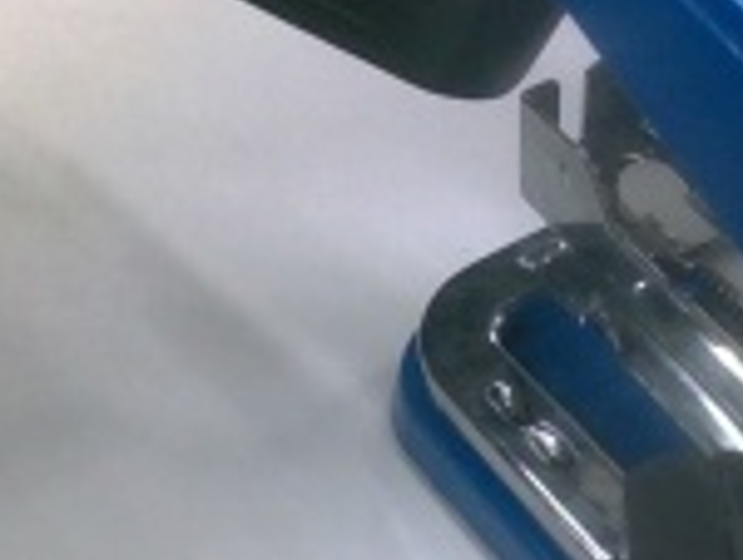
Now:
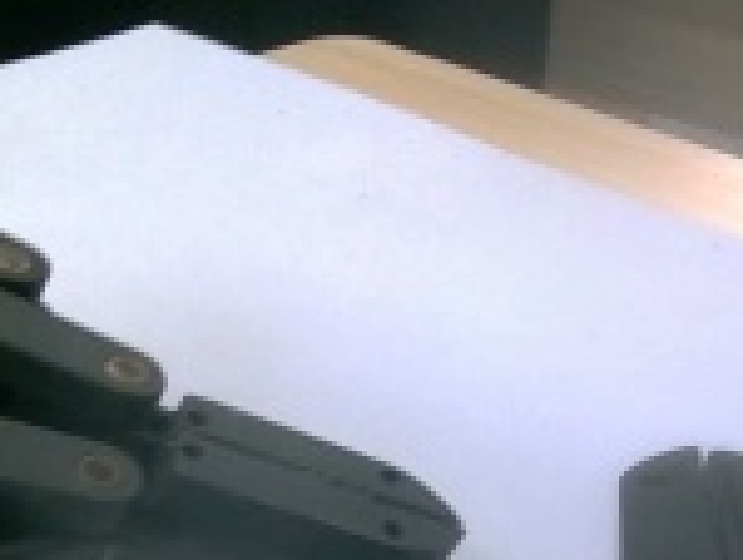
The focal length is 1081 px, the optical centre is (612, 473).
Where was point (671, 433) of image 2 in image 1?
out of view
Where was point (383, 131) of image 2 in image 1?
out of view
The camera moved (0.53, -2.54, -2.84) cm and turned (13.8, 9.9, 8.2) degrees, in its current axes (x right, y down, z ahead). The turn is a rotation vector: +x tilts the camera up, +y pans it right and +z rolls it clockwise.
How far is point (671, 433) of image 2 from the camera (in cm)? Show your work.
Match in image 1: out of view, so can't triangulate
Depth ≈ 24.6 cm
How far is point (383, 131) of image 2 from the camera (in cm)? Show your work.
Match in image 1: out of view, so can't triangulate
Depth ≈ 37.4 cm
